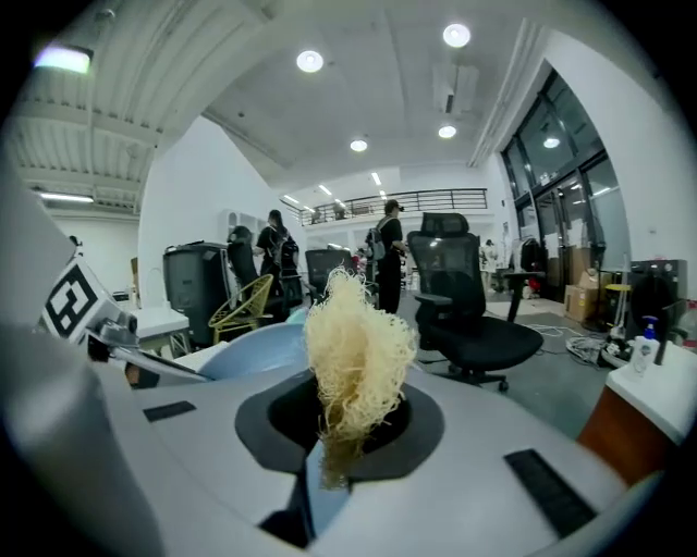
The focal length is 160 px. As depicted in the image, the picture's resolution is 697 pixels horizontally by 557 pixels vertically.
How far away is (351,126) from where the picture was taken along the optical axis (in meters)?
4.16

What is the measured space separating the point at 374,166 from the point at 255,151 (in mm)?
4556

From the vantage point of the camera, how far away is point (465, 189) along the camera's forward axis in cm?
427.0

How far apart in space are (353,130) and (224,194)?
4.51 metres

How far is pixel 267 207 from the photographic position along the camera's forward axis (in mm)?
3384

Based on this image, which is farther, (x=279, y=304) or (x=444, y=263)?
(x=279, y=304)

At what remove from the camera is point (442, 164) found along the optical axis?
4.55 metres

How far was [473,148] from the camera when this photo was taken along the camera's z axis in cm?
370.7

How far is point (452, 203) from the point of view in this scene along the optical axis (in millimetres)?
4536

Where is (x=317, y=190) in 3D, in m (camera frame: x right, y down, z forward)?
(-1.281, -3.730, 6.541)

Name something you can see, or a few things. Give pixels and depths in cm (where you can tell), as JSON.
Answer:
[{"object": "plate", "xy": [256, 350], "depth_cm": 14.4}, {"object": "sponge", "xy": [354, 359]}]

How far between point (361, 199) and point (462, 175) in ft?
12.14

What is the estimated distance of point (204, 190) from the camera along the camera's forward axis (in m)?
1.95

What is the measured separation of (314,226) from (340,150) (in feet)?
10.29

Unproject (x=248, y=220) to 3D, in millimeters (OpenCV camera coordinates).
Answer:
(-1903, -1110, 2818)

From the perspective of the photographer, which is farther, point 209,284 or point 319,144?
point 319,144

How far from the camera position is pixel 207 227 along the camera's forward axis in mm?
2094

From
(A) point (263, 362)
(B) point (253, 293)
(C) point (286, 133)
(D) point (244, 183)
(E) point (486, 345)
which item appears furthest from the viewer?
(C) point (286, 133)
